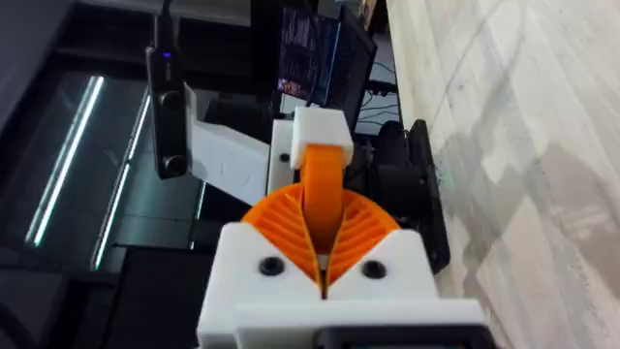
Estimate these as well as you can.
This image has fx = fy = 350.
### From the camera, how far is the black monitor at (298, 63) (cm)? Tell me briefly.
Close to 116.7 centimetres.

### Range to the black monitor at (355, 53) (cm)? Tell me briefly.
Somewhere near 97.1 centimetres.

